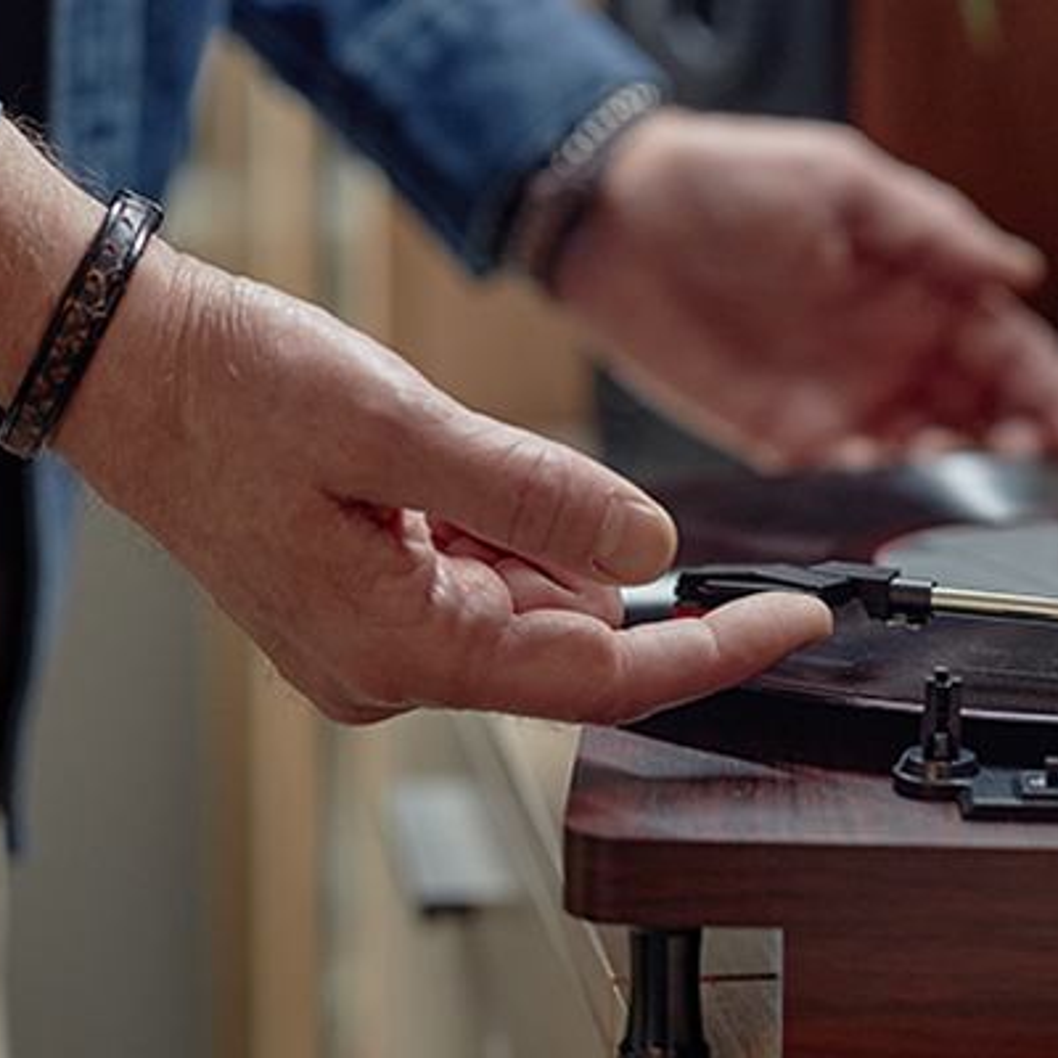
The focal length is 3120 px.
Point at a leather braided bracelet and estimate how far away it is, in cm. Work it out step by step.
Location: (78, 324)
Opposite edges: (11, 450), (144, 197)
Span in pixels = sqrt((144 - 11)^2 + (450 - 197)^2) = 286 px
Actual span: about 6.7 cm
Distance = focal length * actual span / span in pixels = 3120 * 6.7 / 286 = 73.1 cm
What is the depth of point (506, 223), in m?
1.213
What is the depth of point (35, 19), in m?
1.035
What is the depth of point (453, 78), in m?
1.203
